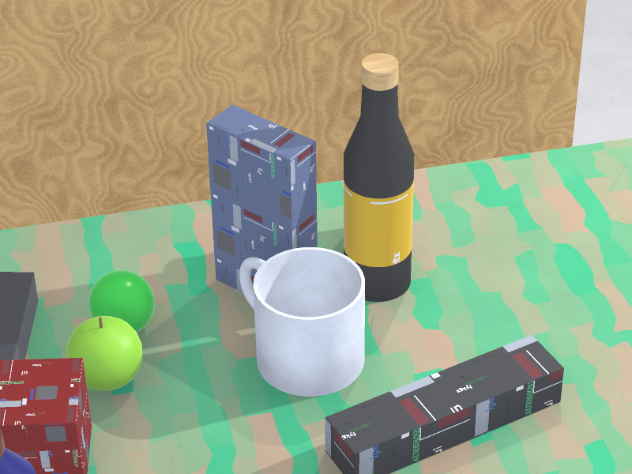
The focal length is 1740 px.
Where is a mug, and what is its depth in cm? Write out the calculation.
Location: (307, 341)
Edges: (296, 248), (324, 394)
Apparent size = √((324 − 296)² + (394 − 248)²) = 149 px
Physical size ≈ 12.5 cm
Depth = focal length × physical size / apparent size = 1740 × 12.5 / 149 = 146.0 cm
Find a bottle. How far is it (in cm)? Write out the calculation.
Location: (379, 186)
Edges: (344, 177), (413, 177)
Apparent size = 413 − 344 = 69 px
Physical size ≈ 5.9 cm
Depth = focal length × physical size / apparent size = 1740 × 5.9 / 69 = 148.8 cm
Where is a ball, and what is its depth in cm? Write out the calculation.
Location: (122, 299)
Edges: (92, 288), (154, 308)
Apparent size = √((154 − 92)² + (308 − 288)²) = 65 px
Physical size ≈ 5.5 cm
Depth = focal length × physical size / apparent size = 1740 × 5.5 / 65 = 147.2 cm
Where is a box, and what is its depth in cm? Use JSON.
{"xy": [258, 190], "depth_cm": 145.5}
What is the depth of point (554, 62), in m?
1.993
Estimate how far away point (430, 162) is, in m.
2.043
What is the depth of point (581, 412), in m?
1.424
